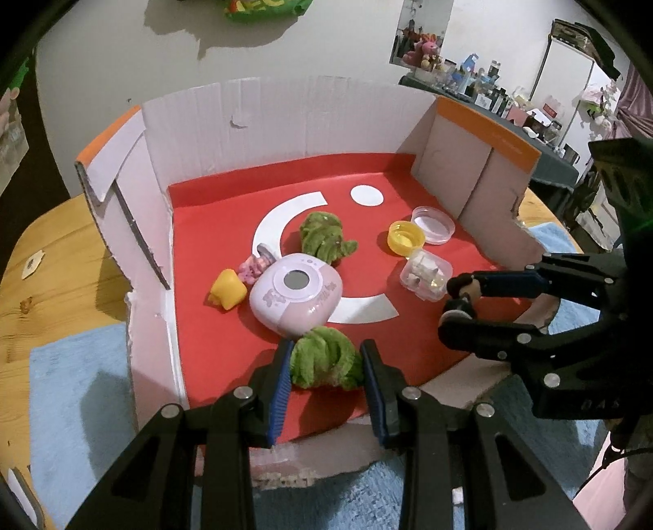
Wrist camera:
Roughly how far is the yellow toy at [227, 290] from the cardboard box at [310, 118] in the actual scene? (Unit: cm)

15.9 cm

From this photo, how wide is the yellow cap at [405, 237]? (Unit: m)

0.030 m

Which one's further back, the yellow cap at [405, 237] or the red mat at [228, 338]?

the yellow cap

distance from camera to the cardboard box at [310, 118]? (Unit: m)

0.182 m

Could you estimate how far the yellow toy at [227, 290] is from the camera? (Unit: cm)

13.7 cm

